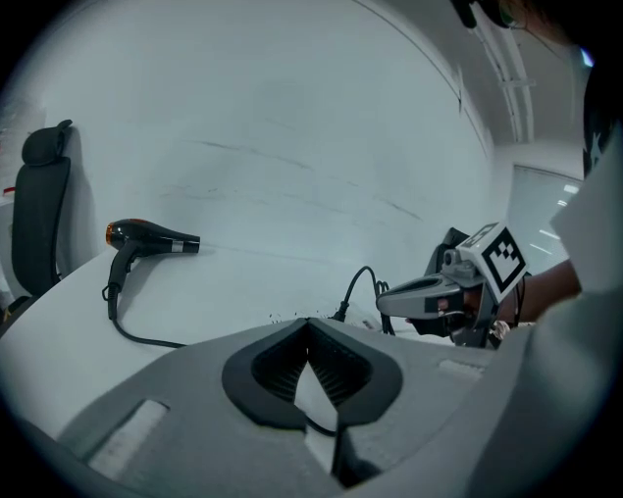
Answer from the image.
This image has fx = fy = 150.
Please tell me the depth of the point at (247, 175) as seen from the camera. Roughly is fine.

Approximately 39 cm

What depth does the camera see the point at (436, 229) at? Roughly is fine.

Approximately 80 cm

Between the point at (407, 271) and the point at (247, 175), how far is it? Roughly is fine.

Approximately 97 cm

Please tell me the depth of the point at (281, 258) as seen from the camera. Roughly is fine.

Approximately 50 cm

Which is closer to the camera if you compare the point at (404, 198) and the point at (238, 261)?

The point at (238, 261)

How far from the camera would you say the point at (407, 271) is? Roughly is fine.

Approximately 83 cm

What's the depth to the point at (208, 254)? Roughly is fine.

Approximately 37 cm

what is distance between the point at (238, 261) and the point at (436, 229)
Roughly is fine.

Approximately 111 cm

